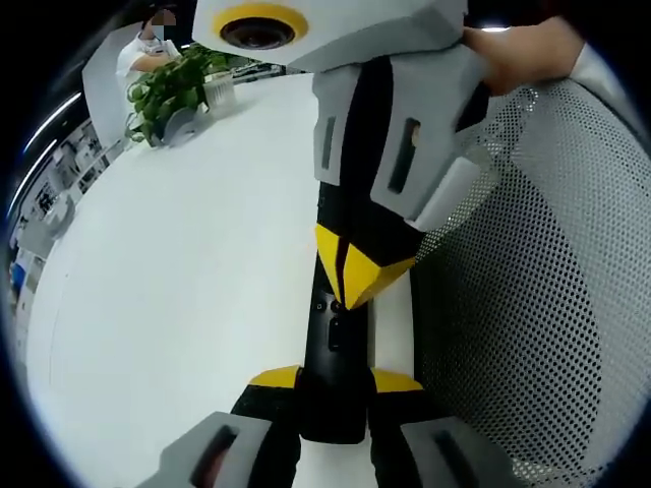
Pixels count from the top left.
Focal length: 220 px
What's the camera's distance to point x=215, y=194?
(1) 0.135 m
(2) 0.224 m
(2) 0.224 m
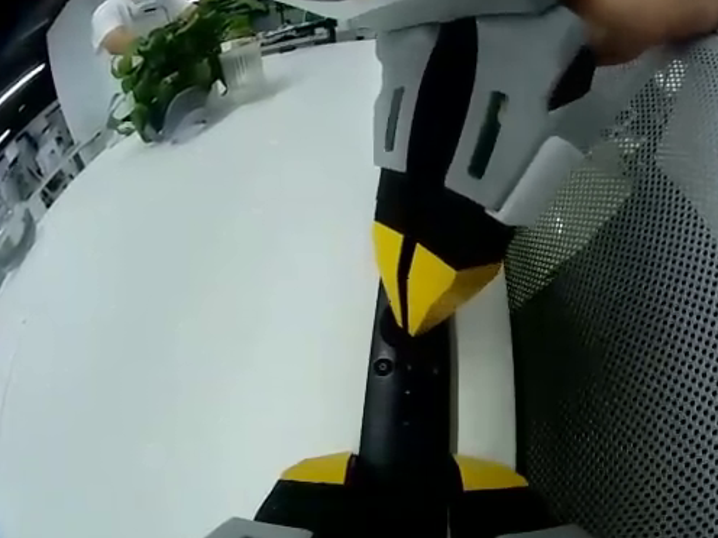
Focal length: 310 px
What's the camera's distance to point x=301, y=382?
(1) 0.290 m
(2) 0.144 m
(2) 0.144 m
